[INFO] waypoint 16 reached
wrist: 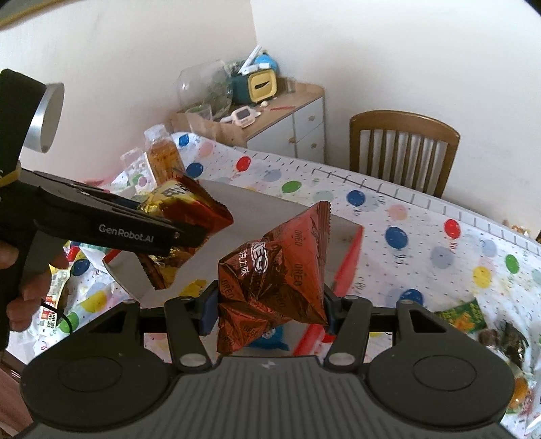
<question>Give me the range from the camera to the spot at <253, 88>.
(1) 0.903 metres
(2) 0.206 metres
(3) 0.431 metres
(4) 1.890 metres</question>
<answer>1</answer>
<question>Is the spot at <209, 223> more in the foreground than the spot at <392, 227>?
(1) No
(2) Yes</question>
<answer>2</answer>
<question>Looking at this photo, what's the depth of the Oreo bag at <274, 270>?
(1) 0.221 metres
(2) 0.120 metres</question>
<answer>2</answer>
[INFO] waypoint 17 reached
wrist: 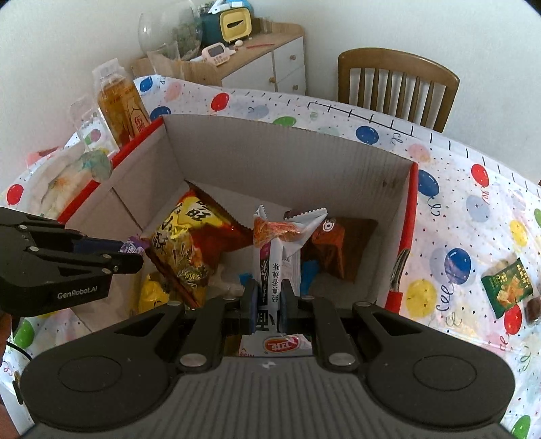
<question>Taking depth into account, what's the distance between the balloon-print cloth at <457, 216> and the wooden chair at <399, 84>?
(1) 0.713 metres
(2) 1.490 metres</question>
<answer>1</answer>
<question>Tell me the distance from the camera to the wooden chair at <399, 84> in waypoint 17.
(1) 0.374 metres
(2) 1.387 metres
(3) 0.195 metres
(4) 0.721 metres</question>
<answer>4</answer>
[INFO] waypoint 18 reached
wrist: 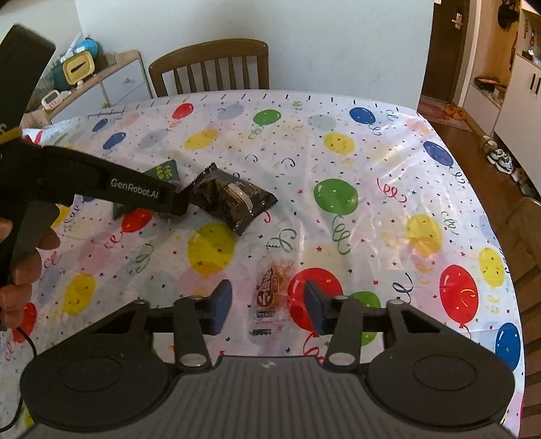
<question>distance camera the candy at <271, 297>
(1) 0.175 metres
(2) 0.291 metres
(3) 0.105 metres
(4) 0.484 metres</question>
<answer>1</answer>
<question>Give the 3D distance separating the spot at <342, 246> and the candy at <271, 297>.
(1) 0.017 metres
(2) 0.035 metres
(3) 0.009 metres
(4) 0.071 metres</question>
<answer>4</answer>
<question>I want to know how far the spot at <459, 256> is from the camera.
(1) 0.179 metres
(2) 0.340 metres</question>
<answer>1</answer>
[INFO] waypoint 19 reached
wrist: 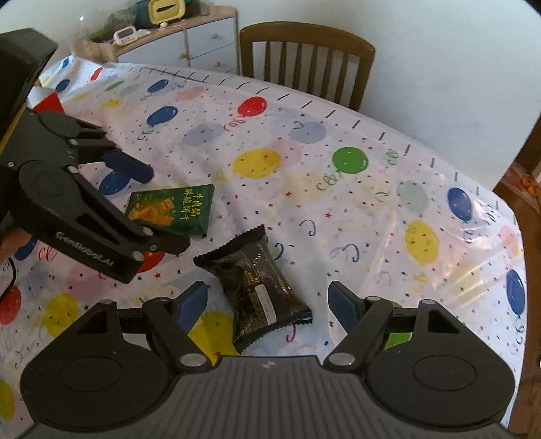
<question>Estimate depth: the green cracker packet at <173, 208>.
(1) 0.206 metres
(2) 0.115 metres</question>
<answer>1</answer>
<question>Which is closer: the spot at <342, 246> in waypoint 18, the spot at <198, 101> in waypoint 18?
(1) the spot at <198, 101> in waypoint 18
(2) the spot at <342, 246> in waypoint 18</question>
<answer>2</answer>
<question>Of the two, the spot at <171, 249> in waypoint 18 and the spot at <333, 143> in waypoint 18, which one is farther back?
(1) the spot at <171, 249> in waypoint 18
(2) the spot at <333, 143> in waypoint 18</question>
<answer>2</answer>
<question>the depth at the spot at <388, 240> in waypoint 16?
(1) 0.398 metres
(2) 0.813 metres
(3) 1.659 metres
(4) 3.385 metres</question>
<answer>1</answer>
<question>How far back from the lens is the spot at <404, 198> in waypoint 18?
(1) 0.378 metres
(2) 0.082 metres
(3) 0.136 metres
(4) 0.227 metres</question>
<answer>4</answer>
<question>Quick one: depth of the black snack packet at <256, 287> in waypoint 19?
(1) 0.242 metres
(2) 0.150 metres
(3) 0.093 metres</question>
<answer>2</answer>
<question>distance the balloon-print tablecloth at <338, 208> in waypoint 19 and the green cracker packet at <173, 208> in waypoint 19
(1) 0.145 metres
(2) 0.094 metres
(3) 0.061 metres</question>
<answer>1</answer>
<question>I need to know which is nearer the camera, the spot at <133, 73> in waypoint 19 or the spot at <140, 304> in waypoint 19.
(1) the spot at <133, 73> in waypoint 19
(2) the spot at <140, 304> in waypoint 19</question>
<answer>2</answer>
